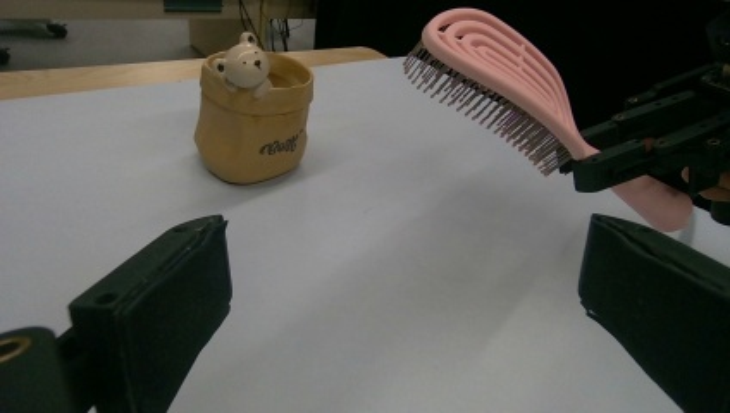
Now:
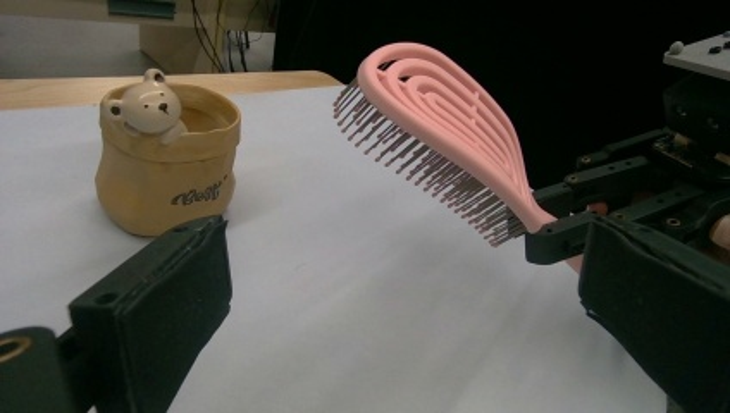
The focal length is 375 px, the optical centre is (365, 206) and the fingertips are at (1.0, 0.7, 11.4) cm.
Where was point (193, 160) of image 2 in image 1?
[277, 114]
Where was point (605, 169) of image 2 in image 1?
[651, 105]
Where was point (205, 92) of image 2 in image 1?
[280, 57]
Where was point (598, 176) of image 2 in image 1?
[645, 112]
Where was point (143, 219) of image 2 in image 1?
[236, 167]
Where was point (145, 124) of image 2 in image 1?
[242, 80]
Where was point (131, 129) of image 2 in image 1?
[230, 85]
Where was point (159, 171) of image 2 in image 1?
[250, 123]
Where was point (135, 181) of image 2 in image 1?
[230, 133]
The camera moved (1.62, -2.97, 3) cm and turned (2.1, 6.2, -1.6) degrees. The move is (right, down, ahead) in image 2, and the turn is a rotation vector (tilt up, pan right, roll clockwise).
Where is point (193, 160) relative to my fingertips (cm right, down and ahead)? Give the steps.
Same point in image 1: (277, 114)
Lens distortion: small
With the camera's turn undone = (277, 114) rotated by (-2.1, -6.2, 1.6) degrees = (236, 123)
Shift in x = 236 - 193 = 43 px
Pixels from centre = 236 - 365 = -129 px
Depth = (focal length * move right - pixels from centre * move ahead) / shift = (375 * 1.62 - (-129) * 3) / 43 = (607.5 - (-387)) / 43 = 994.5 / 43 = 23.1 cm
Right of the camera = (x - centre x) * depth / focal length = (193 - 365) * 23.1 / 375 = -10.6 cm
Down from the camera = (y - centre y) * depth / focal length = (160 - 206) * 23.1 / 375 = -2.8 cm
Offset = (right, down, depth) - fingertips = (-10.6, -2.8, 23.1) - (1.0, 0.7, 11.4) = (-11.6, -3.5, 11.7) cm
Is that point where the fingertips would close? no
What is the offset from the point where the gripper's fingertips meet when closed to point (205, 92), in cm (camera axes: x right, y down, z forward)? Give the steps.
Same point in image 1: (280, 57)
Lens distortion: small
With the camera's turn undone = (280, 57) rotated by (-2.1, -6.2, 1.6) degrees = (242, 66)
Shift in x = 242 - 205 = 37 px
Pixels from centre = 242 - 365 = -123 px
Depth = (focal length * move right - pixels from centre * move ahead) / shift = (375 * 1.62 - (-123) * 3) / 37 = (607.5 - (-369)) / 37 = 976.5 / 37 = 26.4 cm
Right of the camera = (x - centre x) * depth / focal length = (205 - 365) * 26.4 / 375 = -11.3 cm
Down from the camera = (y - centre y) * depth / focal length = (92 - 206) * 26.4 / 375 = -8.0 cm
Offset = (right, down, depth) - fingertips = (-11.3, -8.0, 26.4) - (1.0, 0.7, 11.4) = (-12.3, -8.7, 15.0) cm
Is that point where the fingertips would close? no
